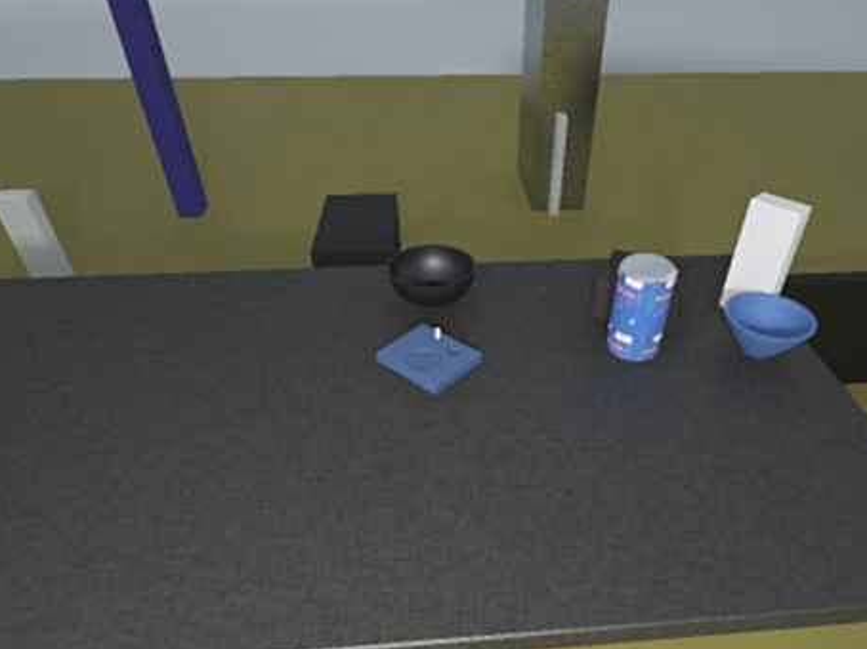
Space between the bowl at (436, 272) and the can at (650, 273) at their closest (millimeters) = 197
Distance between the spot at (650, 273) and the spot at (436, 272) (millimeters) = 336
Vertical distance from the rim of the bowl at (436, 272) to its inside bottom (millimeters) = 46
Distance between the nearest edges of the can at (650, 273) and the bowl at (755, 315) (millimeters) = 77
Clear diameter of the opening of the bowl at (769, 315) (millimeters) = 99
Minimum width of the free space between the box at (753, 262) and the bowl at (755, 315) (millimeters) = 10
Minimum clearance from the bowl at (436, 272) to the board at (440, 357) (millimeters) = 31
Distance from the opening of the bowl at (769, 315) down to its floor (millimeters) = 50
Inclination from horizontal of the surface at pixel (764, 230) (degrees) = 90
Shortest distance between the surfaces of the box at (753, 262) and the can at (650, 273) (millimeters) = 145
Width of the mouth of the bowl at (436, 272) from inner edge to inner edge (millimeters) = 118
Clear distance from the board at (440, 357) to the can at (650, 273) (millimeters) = 167
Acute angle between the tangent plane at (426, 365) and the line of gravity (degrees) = 84
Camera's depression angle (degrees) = 35
